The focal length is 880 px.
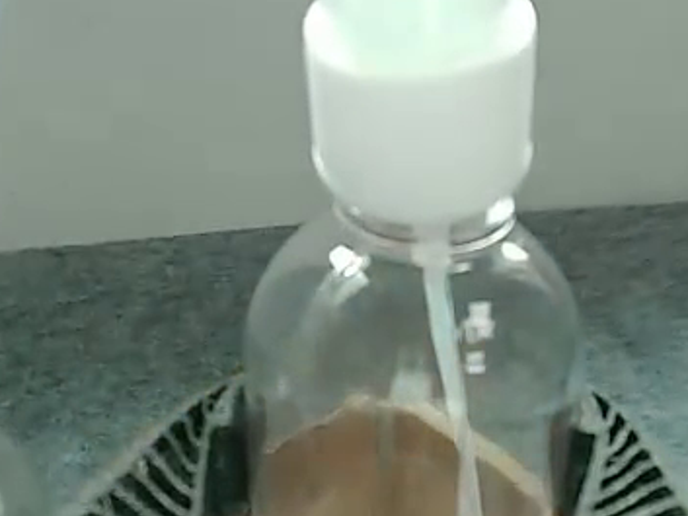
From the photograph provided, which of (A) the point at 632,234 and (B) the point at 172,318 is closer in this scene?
(B) the point at 172,318

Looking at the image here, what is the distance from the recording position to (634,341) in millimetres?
307

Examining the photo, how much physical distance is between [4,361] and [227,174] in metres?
0.11

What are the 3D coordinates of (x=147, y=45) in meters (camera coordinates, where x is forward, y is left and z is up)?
(0.310, 0.069, 0.074)

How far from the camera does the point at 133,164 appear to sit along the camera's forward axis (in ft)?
1.08

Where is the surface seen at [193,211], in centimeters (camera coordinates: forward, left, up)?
(34.6, 5.9, 1.8)

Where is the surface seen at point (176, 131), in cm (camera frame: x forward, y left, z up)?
(32.8, 6.2, 4.7)

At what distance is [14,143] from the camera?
31.2cm

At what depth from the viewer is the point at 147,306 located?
11.95 inches

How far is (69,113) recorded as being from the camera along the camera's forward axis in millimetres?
313

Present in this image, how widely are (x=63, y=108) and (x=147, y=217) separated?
52 mm

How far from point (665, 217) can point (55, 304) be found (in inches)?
10.52

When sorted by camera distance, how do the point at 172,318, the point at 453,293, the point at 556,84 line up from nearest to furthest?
the point at 453,293, the point at 172,318, the point at 556,84

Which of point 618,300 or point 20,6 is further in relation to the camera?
point 618,300

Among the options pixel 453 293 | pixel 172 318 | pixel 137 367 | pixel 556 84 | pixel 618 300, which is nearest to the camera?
pixel 453 293

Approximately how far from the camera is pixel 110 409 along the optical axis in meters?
0.26

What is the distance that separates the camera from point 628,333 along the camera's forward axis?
1.024 feet

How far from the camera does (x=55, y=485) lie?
22.9 cm

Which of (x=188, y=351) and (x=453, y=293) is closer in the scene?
(x=453, y=293)

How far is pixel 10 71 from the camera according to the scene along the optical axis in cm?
30.0

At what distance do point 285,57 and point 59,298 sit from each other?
0.12 meters

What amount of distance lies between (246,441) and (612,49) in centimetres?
31.0
